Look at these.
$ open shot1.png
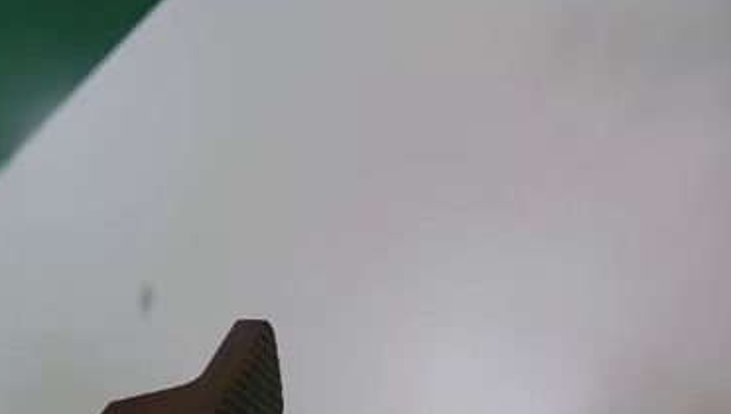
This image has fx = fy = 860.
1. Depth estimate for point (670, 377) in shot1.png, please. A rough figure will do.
42 cm
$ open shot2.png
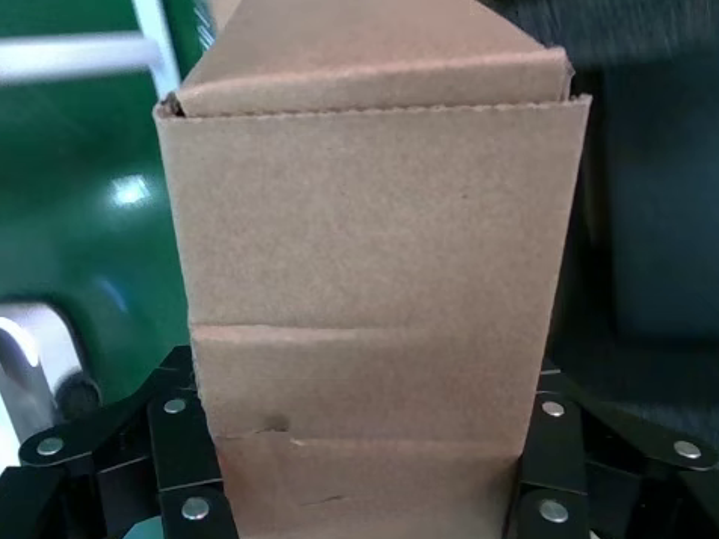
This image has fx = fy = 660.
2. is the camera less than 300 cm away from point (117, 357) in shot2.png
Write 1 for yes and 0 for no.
1
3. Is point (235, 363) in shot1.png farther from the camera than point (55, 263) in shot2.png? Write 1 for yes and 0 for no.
0
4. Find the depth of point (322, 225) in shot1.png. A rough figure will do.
42 cm
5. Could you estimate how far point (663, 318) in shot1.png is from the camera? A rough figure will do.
42 cm
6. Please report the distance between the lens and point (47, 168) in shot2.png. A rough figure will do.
142 cm
